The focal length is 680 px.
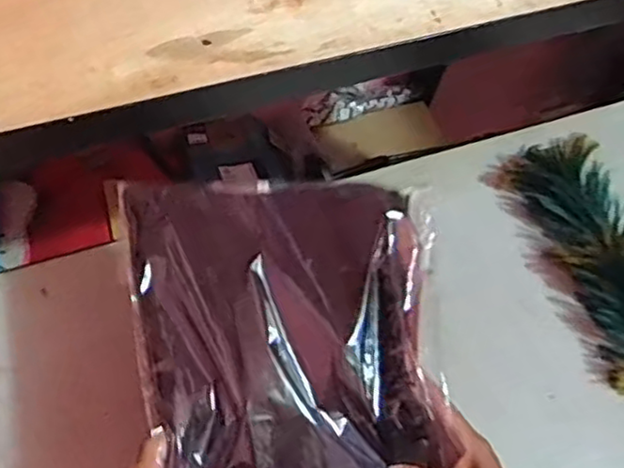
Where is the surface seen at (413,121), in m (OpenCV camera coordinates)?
(0.200, -0.236, 1.454)

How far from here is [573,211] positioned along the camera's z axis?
84.1 cm

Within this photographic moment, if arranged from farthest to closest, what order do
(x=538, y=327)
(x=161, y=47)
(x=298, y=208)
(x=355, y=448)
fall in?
(x=538, y=327), (x=161, y=47), (x=298, y=208), (x=355, y=448)

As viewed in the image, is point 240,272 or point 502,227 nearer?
point 240,272

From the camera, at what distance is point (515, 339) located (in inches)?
31.21

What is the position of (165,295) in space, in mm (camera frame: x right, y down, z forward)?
(-128, 53, 581)

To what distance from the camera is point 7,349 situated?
68.0cm

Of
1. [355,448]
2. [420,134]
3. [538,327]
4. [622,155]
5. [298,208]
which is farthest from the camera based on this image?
[420,134]

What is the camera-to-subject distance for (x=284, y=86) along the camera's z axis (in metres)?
1.373

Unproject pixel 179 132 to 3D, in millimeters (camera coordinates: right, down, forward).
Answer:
(-267, -205, 1331)

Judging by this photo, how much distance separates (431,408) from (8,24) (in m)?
0.569

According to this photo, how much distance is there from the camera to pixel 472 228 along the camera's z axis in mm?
854

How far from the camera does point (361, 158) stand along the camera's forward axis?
138.9 cm

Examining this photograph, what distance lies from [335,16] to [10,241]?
70.3 cm

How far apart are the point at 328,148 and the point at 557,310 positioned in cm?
66.4

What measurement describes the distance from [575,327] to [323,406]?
0.356 metres

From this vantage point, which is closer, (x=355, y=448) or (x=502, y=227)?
(x=355, y=448)

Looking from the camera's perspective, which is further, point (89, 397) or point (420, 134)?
point (420, 134)

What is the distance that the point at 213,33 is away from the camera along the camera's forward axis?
0.742 m

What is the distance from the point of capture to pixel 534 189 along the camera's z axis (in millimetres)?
867

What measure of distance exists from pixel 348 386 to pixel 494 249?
1.093ft

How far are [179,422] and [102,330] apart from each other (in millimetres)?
243

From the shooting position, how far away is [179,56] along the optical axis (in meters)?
0.720
